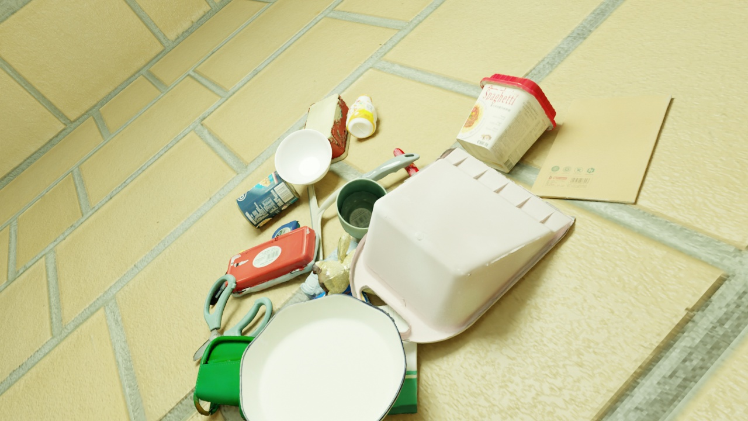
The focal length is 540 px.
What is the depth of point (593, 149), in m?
0.787
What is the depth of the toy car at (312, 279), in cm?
88.4
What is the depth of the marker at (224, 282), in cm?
103.0
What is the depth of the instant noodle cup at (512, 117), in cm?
85.9
